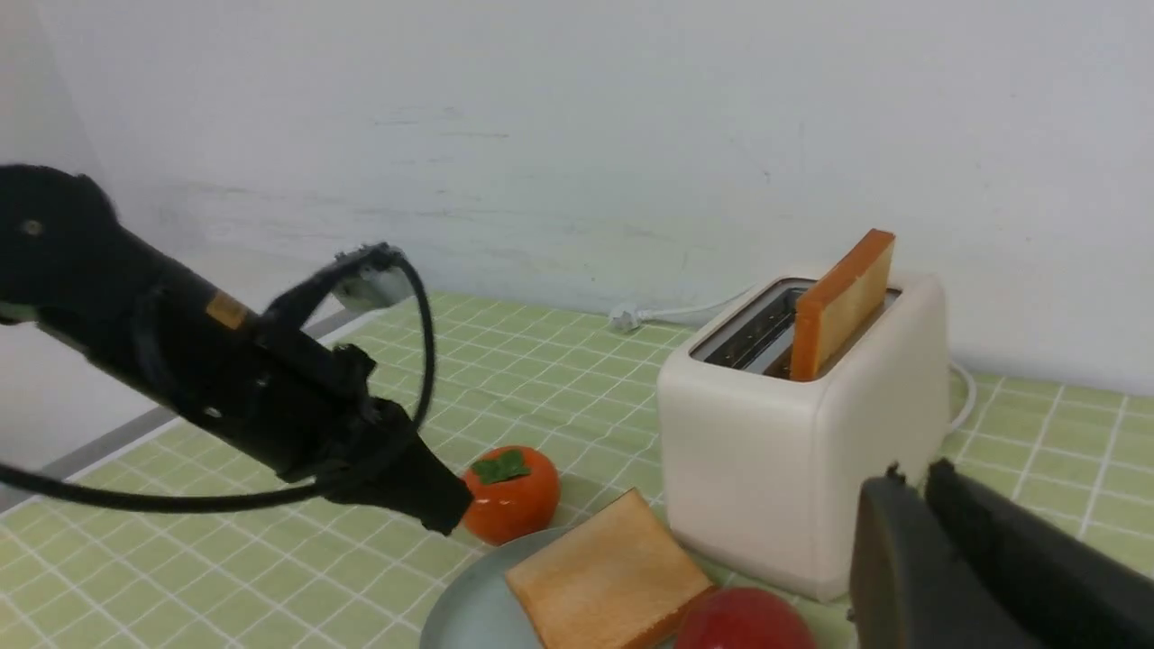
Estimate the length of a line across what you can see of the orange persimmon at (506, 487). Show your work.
Actual size ~ 7.7 cm
Endpoints: (492, 449), (524, 535)
Size in pixels = sqrt((524 - 492)**2 + (535 - 449)**2) = 92 px
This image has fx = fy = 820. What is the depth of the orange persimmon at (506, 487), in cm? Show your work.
Distance = focal length * actual size / size in pixels = 820 * 7.7 / 92 = 68.6 cm
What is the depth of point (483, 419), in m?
0.854
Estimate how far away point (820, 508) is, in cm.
49.6
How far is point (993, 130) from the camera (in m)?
0.712
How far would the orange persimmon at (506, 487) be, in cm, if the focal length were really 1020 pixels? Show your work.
Distance = focal length * actual size / size in pixels = 1020 * 7.7 / 92 = 85.4 cm
